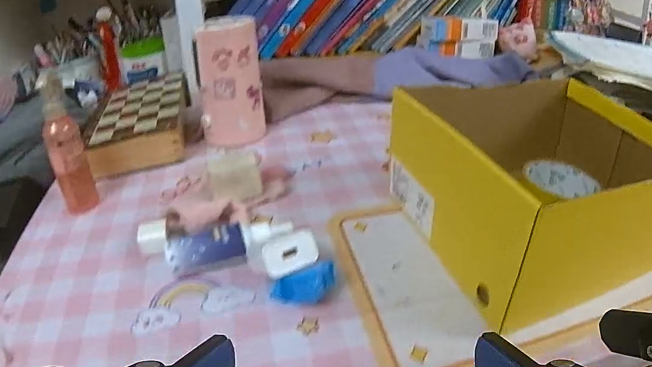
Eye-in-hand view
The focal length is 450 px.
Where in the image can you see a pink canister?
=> <231, 80>
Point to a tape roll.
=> <560, 178>
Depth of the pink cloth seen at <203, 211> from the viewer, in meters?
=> Maybe 0.397 m.
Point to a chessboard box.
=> <139, 125>
